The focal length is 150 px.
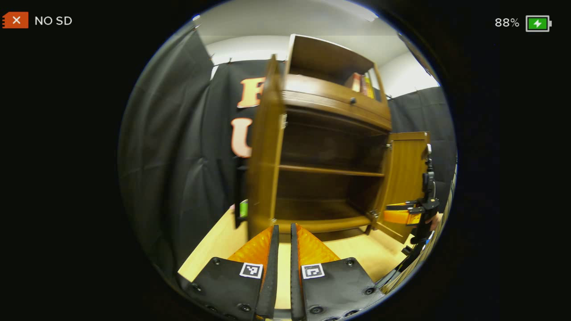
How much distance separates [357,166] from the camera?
696 millimetres

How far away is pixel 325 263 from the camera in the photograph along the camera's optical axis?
6.2 centimetres

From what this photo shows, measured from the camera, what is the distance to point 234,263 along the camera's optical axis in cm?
6.1

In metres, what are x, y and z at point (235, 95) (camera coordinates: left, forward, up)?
(0.372, 0.914, 0.579)

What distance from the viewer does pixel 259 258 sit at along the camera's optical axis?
0.243 ft

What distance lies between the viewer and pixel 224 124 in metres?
0.902

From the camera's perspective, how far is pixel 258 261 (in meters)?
0.070

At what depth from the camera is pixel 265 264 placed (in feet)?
0.224

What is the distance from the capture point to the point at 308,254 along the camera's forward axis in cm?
8.0

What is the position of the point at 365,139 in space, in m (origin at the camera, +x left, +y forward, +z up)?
(-0.423, 0.657, 0.139)

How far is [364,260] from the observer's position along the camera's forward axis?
338 millimetres
